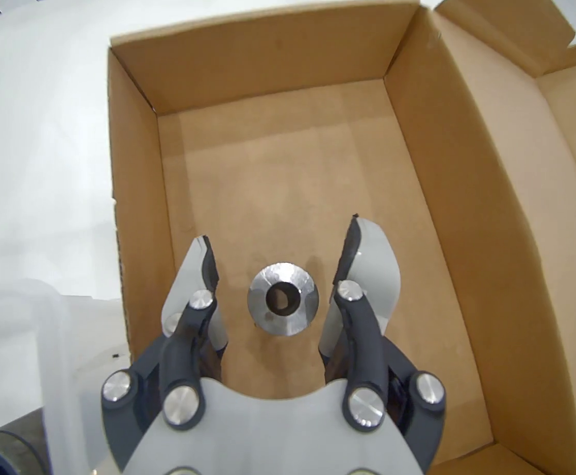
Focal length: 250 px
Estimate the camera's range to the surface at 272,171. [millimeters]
194
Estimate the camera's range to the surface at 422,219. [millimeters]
190
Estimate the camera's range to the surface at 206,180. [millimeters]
192
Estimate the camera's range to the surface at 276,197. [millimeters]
190
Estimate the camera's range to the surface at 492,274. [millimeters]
149
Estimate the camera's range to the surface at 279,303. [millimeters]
133
